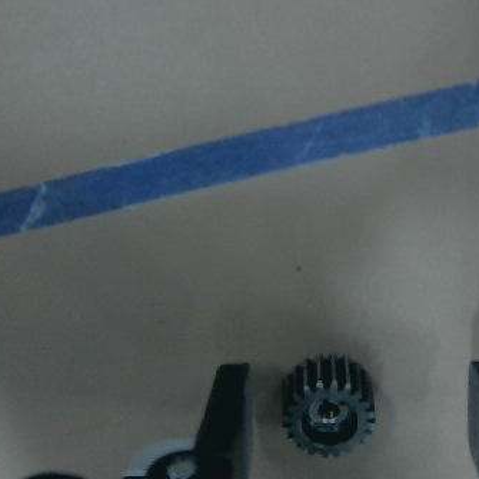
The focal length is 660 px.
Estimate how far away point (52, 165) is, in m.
0.145
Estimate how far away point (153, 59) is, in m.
0.138
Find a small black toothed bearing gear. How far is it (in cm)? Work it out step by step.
Pixel: (329, 409)
Edges: (329, 355), (329, 455)
Size in the image = 455 - 355 = 100 px
Physical size ≈ 2.4 cm
Distance from the camera = focal length × physical size / size in the image = 660 × 2.4 / 100 = 15.8 cm
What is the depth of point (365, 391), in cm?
15.8
